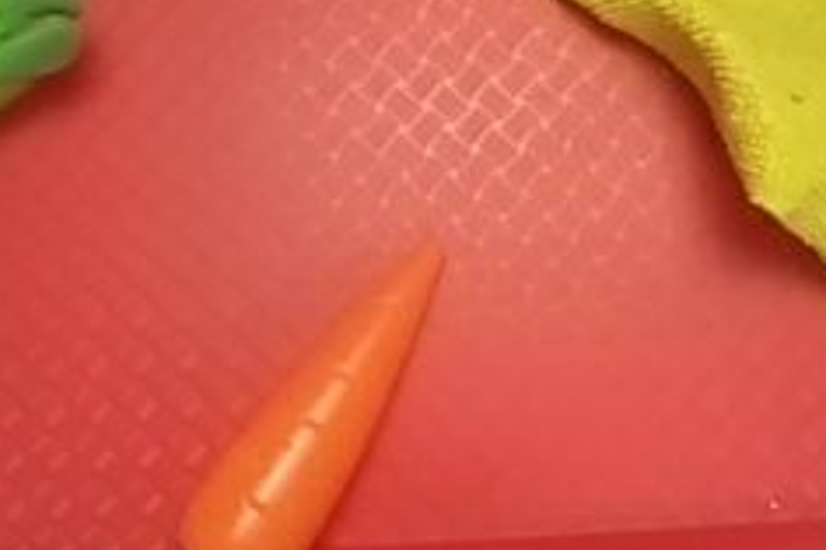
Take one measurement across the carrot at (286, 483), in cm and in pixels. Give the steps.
Real span ≈ 2.6 cm
Endpoints: (233, 445), (330, 514)
Apparent span = sqrt((330 - 233)^2 + (514 - 445)^2) = 119 px
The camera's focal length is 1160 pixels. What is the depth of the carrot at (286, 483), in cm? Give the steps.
Depth = focal length * real span / apparent span = 1160 * 2.6 / 119 = 25.3 cm
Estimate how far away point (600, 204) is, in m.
0.284
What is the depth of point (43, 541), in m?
0.277
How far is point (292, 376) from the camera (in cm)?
26.5
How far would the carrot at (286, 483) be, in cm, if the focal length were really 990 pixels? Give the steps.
Depth = focal length * real span / apparent span = 990 * 2.6 / 119 = 21.6 cm
